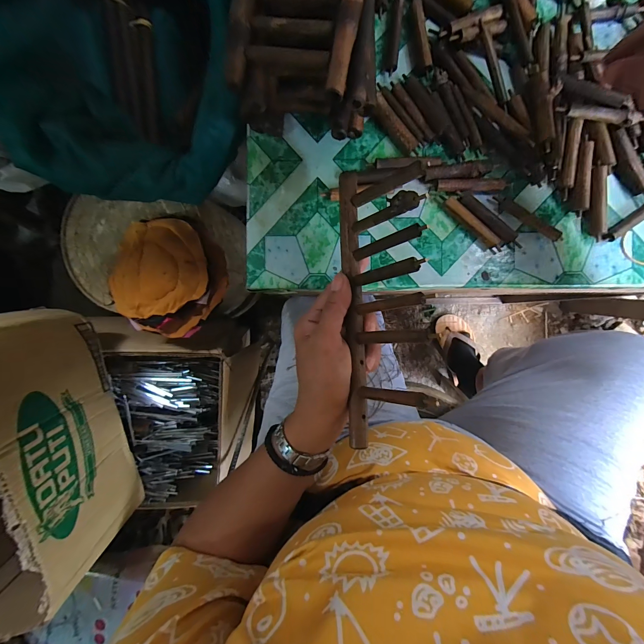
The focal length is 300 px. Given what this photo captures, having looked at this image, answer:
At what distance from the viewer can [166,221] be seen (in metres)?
0.47

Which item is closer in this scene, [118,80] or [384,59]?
[384,59]

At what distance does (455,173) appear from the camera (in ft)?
0.94

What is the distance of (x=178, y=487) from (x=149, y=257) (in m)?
0.46

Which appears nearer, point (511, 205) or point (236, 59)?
point (236, 59)

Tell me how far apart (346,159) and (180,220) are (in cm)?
30.0

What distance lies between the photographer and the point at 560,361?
42.2 cm

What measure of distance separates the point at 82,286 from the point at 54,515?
1.104ft

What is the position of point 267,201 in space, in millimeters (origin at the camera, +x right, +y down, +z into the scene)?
(-56, -125, 308)

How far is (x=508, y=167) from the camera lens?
0.956 ft

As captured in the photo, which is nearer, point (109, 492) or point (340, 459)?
point (340, 459)

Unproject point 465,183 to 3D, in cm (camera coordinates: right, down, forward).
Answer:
(13.7, -13.2, 28.4)

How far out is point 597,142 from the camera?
27.9cm

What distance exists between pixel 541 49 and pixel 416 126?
5.20 inches

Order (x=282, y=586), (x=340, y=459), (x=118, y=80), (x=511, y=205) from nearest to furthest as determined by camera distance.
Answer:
1. (x=282, y=586)
2. (x=511, y=205)
3. (x=340, y=459)
4. (x=118, y=80)

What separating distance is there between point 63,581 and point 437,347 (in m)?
0.89

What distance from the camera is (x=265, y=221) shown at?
311 mm

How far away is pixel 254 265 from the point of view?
1.009ft

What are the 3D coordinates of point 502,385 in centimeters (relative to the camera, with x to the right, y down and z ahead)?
(27.6, 9.7, 45.5)

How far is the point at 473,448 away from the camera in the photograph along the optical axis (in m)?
0.35

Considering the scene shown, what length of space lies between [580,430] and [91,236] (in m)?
0.77

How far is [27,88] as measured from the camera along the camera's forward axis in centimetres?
31.0

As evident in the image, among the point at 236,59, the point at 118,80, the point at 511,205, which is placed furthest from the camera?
the point at 118,80
